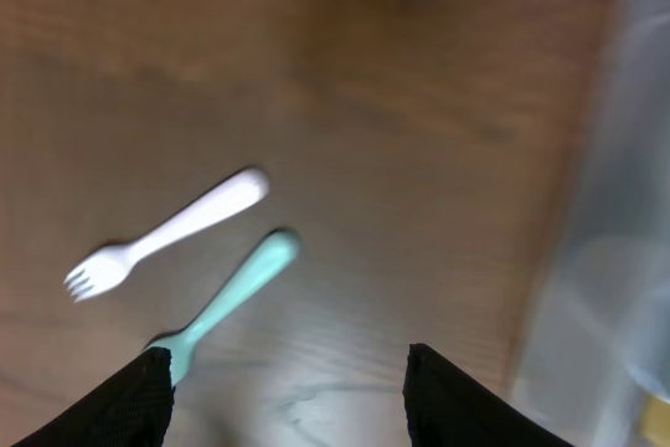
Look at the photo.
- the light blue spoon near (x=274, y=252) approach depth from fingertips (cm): 16.3
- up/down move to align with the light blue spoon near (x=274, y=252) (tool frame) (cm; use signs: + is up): -6.3
